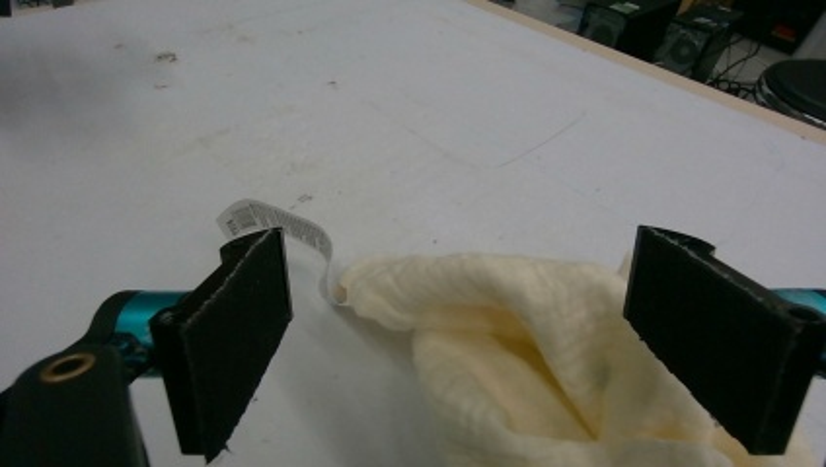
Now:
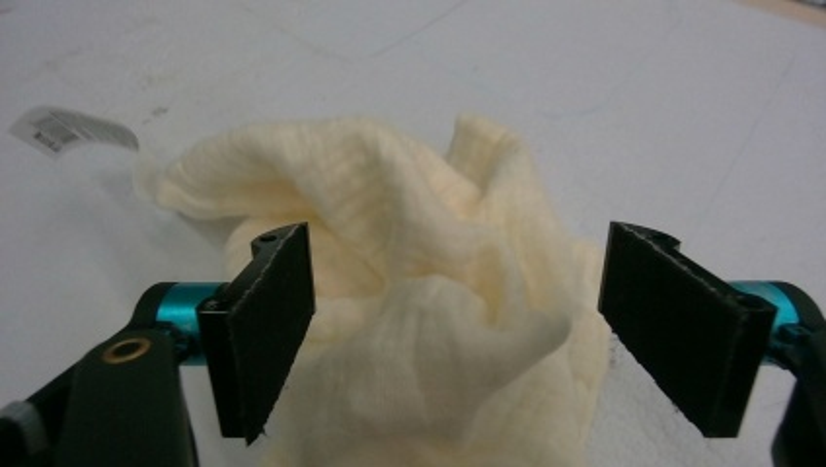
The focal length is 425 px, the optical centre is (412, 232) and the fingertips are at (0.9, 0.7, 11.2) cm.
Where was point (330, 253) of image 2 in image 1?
[519, 379]
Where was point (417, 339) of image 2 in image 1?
out of view
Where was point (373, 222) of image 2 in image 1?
[590, 365]
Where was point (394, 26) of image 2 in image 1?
[514, 139]
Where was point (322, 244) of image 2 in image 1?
[509, 368]
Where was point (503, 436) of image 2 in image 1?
out of view
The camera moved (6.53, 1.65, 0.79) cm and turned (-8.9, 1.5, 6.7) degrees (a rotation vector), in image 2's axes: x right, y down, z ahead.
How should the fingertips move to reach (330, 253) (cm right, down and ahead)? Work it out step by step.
Same point in image 1: (519, 379)
Lens distortion: small
Without the rotation = (519, 379) rotated by (8.9, -1.5, -6.7) degrees = (515, 296)
Parallax in x = 515 - 330 = 185 px
Pixels from centre = 515 - 412 = 103 px
Depth = (focal length * move right - pixels from centre * move ahead) / parallax = (425 * 6.53 - 103 * 0.79) / 185 = (2775.25 - 81.37) / 185 = 2693.88 / 185 = 14.6 cm
Right of the camera = (x - centre x) * depth / focal length = (330 - 412) * 14.6 / 425 = -2.8 cm
Down from the camera = (y - centre y) * depth / focal length = (253 - 232) * 14.6 / 425 = 0.7 cm
Offset = (right, down, depth) - fingertips = (-2.8, 0.7, 14.6) - (0.9, 0.7, 11.2) = (-3.7, 0.0, 3.4) cm
Between the fingers? no
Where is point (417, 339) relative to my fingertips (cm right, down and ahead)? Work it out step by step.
Same point in image 1: out of view, so can't triangulate
Depth ~ 9.5 cm
Right of the camera = (x - centre x) * depth / focal length = (417 - 412) * 9.5 / 425 = 0.1 cm
Down from the camera = (y - centre y) * depth / focal length = (339 - 232) * 9.5 / 425 = 2.4 cm
Offset = (right, down, depth) - fingertips = (0.1, 2.4, 9.5) - (0.9, 0.7, 11.2) = (-0.8, 1.7, -1.7) cm
Between the fingers? maybe
